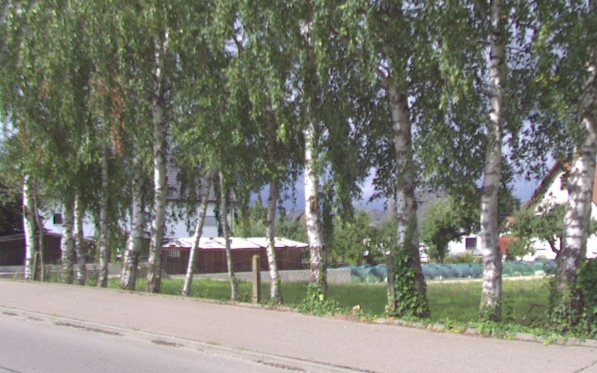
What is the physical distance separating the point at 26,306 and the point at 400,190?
743cm

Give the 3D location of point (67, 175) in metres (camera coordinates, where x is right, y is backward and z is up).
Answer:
(-5.27, -14.98, 0.23)

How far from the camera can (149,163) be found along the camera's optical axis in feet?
41.8

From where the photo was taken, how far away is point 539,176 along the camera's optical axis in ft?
33.8

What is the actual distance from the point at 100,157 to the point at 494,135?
10.2 meters

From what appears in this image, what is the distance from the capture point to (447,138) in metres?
8.13

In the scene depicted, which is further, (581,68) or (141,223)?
(141,223)

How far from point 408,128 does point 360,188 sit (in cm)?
133

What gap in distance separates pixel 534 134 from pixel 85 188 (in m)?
10.6

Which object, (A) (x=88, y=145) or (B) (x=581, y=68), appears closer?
(B) (x=581, y=68)

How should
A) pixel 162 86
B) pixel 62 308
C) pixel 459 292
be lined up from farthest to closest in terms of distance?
pixel 459 292, pixel 162 86, pixel 62 308

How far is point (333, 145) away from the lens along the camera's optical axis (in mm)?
10368

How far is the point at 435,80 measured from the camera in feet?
28.4

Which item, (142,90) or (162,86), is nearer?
(142,90)

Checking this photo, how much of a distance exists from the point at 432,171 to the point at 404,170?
1.03 meters

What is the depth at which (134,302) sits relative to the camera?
41.0 feet

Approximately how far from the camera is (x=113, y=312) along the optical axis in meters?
11.0

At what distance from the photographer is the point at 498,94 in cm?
1004

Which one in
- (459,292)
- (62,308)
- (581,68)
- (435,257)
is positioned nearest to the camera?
(581,68)

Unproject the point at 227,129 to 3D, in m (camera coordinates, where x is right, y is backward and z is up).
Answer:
(-1.16, -10.82, 0.92)

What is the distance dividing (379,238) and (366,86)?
4036 cm

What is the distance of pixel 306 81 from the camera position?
8810 mm

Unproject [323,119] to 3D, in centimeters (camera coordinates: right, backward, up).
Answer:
(41, -1014, 101)
